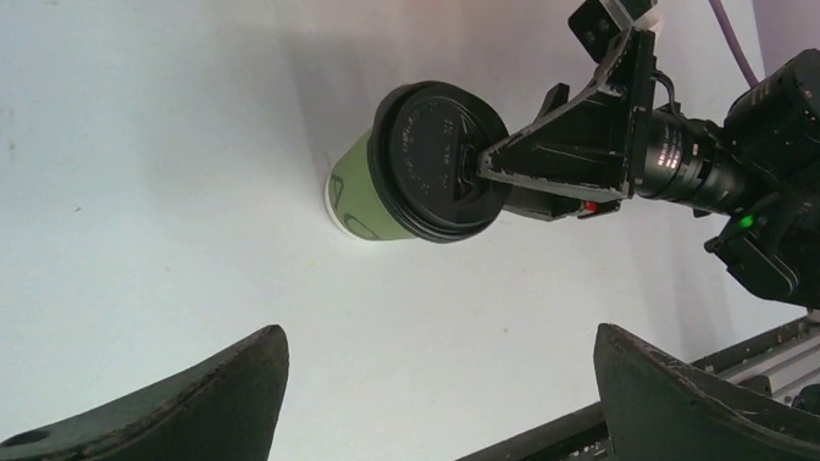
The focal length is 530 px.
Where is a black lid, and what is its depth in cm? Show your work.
Pixel: (437, 125)
Endpoints: (435, 81), (442, 241)
Size in the image = sqrt((442 - 435)^2 + (241 - 81)^2) = 160 px
Real size: about 8.8 cm
Distance = focal length * real size / size in the image = 530 * 8.8 / 160 = 29.1 cm
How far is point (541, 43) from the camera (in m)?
0.491
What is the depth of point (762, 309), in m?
0.648
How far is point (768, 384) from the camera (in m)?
0.630
